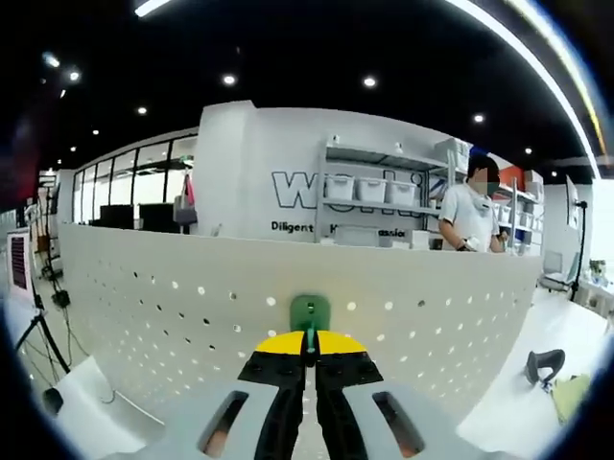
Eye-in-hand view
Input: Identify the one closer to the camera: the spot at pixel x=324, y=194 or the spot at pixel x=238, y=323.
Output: spot at pixel x=238, y=323
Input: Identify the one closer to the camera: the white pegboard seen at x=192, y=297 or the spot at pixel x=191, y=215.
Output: white pegboard seen at x=192, y=297
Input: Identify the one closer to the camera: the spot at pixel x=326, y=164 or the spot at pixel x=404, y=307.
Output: spot at pixel x=404, y=307
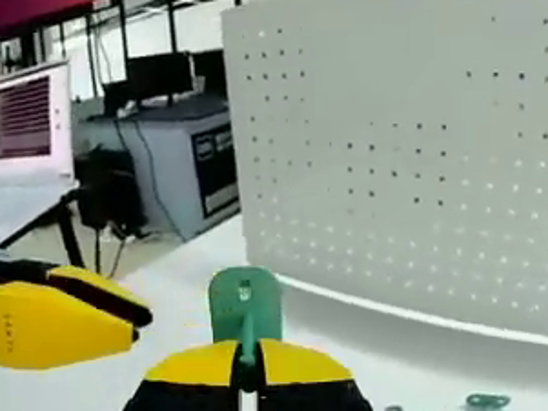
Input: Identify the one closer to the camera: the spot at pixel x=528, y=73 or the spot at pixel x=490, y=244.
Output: spot at pixel x=528, y=73
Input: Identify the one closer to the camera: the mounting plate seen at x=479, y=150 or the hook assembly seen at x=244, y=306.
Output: hook assembly
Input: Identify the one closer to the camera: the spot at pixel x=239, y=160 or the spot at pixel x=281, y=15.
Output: spot at pixel x=281, y=15
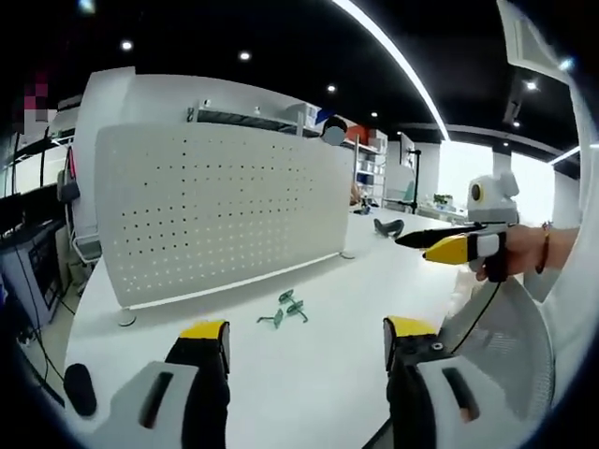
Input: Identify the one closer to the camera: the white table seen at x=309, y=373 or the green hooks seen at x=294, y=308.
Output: white table
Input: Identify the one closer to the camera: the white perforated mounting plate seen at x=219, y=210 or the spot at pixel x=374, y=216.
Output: white perforated mounting plate seen at x=219, y=210
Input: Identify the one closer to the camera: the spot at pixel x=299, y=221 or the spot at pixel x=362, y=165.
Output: spot at pixel x=299, y=221
